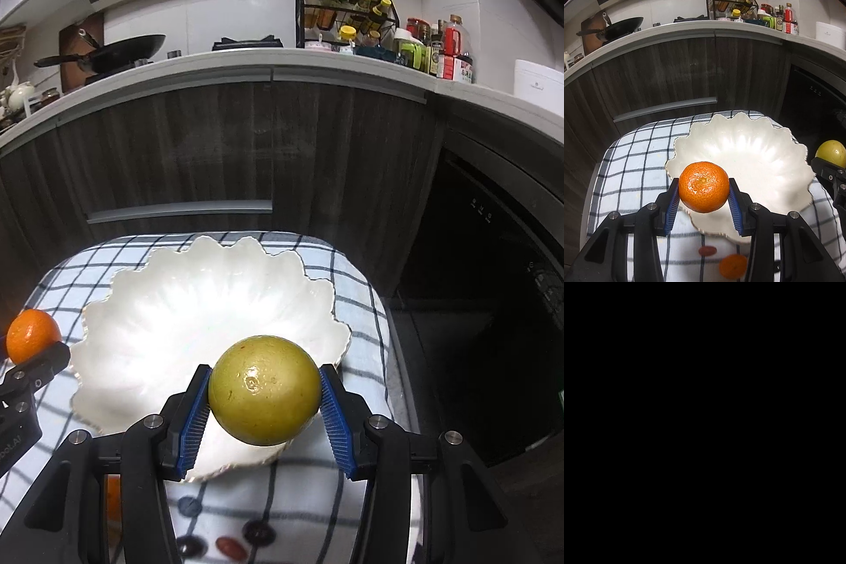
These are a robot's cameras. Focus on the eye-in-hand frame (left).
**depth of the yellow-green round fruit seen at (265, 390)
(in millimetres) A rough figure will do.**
86 mm.

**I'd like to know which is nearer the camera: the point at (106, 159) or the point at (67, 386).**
The point at (67, 386).

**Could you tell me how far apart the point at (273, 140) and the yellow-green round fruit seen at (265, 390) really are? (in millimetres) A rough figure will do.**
591 mm.

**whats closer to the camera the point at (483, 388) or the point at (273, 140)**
The point at (483, 388).

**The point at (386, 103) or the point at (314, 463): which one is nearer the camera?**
The point at (314, 463).

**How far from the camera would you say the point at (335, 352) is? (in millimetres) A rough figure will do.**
227 mm.

